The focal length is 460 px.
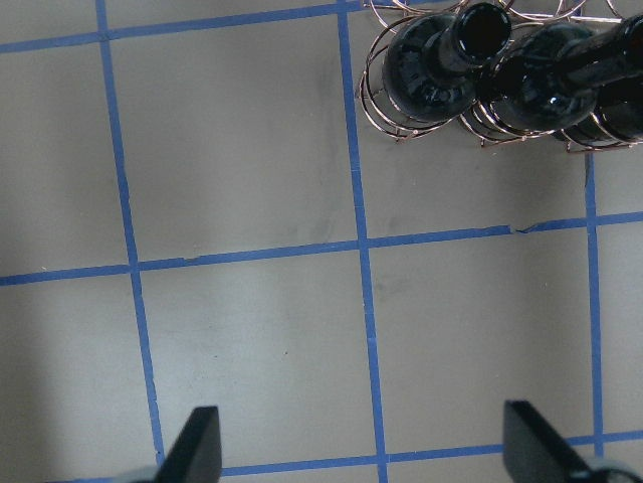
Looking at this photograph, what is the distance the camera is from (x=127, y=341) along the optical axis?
501mm

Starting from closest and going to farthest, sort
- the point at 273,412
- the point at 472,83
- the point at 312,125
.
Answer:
the point at 472,83
the point at 312,125
the point at 273,412

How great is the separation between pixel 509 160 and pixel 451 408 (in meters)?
0.27

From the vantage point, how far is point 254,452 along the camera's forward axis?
1.680 feet

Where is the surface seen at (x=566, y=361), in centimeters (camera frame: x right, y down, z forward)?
(25.6, 13.2, 49.6)

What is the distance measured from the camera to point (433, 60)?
28.4cm

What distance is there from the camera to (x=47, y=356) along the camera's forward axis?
0.50 meters

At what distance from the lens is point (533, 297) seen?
0.49 meters

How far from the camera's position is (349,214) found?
48.3 cm

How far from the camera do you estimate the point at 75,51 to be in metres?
0.47

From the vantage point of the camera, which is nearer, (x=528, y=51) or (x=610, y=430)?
(x=528, y=51)

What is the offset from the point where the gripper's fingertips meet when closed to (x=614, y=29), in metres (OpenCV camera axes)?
(0.135, -0.166, 0.075)

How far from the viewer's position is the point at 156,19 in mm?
466

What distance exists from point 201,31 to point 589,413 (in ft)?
1.88

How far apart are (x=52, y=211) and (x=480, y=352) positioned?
0.48 m

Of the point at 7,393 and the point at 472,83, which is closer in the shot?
the point at 472,83

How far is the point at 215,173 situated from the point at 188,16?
6.21 inches

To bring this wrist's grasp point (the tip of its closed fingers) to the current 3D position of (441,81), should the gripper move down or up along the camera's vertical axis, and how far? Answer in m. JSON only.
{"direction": "up", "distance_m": 0.160}

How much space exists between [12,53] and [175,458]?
0.52 meters

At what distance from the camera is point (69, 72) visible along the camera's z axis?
472 millimetres

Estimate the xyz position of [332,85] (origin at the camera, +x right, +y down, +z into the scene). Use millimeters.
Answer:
(5, -155, 469)

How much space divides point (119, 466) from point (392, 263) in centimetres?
37.9

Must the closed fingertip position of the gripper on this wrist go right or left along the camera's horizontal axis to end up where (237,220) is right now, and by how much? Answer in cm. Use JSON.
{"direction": "left", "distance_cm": 10.5}

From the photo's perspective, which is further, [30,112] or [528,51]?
[30,112]

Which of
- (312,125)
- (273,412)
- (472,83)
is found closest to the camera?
(472,83)

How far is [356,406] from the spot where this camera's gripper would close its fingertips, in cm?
36.6

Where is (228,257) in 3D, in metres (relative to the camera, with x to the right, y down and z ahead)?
(-0.104, 0.019, 0.490)
